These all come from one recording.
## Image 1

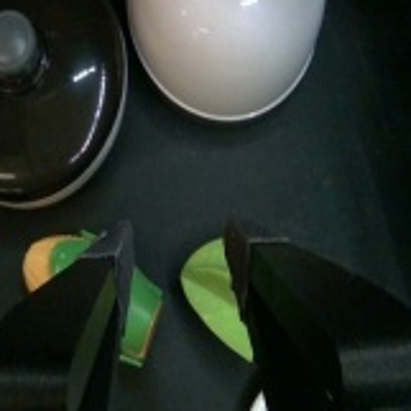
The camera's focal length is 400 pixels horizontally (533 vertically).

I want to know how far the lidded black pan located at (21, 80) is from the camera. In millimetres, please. 195mm
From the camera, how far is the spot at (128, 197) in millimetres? 247mm
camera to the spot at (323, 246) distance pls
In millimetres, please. 259mm
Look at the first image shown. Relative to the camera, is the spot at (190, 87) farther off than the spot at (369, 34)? No
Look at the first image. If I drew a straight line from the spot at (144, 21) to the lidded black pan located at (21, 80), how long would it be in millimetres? 75mm
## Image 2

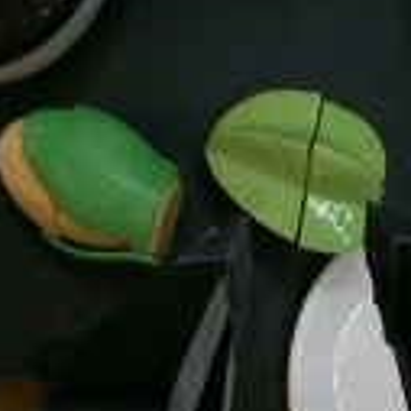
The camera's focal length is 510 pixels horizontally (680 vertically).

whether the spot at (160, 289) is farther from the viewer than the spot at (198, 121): No
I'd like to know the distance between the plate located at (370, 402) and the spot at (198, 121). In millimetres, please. 124mm
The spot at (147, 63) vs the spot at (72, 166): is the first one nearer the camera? No
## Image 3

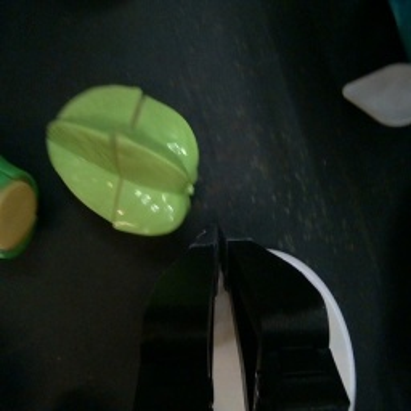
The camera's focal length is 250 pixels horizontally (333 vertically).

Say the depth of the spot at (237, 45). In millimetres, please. 152mm
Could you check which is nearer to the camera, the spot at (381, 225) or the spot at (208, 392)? The spot at (208, 392)
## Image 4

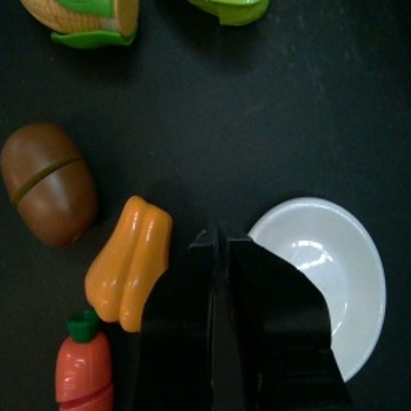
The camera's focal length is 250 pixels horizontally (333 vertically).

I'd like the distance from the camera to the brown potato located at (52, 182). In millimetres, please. 140mm
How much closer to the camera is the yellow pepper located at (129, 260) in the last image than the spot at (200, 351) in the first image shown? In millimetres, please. 90mm
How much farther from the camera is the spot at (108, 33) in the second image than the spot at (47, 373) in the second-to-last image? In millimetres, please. 111mm
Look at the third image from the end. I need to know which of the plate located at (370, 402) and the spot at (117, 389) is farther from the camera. The plate located at (370, 402)
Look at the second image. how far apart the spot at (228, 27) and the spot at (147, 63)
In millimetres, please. 41mm
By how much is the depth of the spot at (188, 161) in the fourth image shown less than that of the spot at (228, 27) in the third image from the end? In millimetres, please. 71mm
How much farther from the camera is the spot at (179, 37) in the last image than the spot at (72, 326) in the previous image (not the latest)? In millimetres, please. 33mm
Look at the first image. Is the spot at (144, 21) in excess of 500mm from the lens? No
